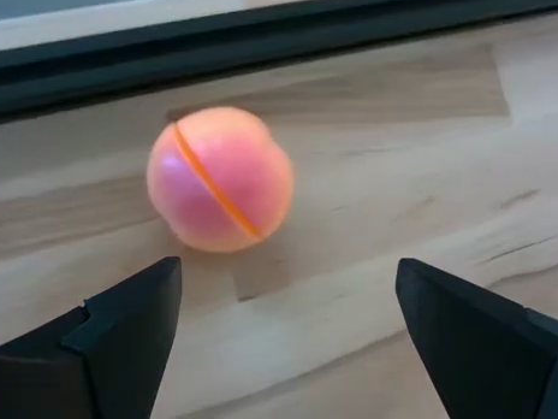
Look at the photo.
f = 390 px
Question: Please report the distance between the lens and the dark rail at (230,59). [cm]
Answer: It's roughly 16.2 cm from the lens.

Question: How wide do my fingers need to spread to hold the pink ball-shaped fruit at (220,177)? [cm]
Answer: Maybe 4.7 cm.

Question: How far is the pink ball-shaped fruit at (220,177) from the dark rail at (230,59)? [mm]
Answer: I get 62 mm.

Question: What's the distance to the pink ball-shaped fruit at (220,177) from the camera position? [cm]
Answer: 12.8 cm from the camera.

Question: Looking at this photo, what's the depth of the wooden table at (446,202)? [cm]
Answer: About 19.3 cm from the camera.

